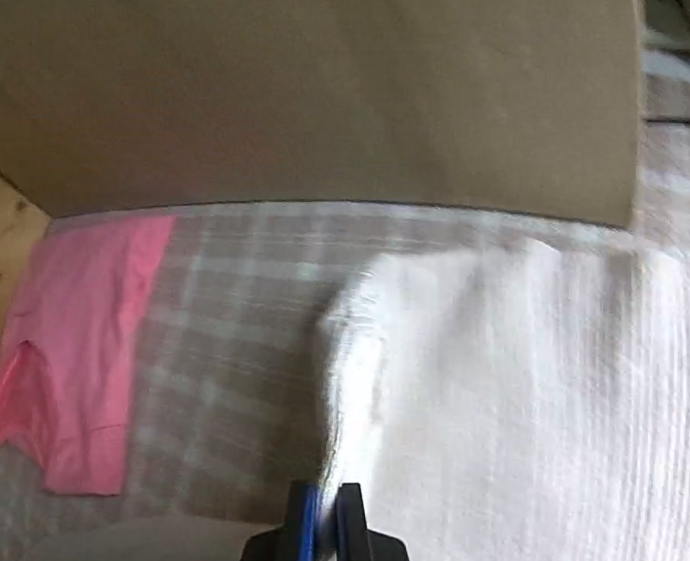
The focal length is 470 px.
[INFO] nearer of the spot at pixel x=387, y=425 and the spot at pixel x=12, y=207: The spot at pixel x=387, y=425
[INFO] the spot at pixel x=27, y=471–the spot at pixel x=387, y=425 distance: 336 mm
[INFO] distance from camera to the spot at pixel x=261, y=148: 266 mm
[INFO] closer to viewer the spot at pixel x=27, y=471 vs the spot at pixel x=378, y=164: The spot at pixel x=378, y=164
[INFO] the spot at pixel x=290, y=167 distance from lens: 272 mm
[INFO] point-to-point distance the spot at pixel x=261, y=148–the spot at pixel x=12, y=207: 360 mm
[INFO] est. distance the spot at pixel x=509, y=381 to the spot at pixel x=378, y=164: 130 mm
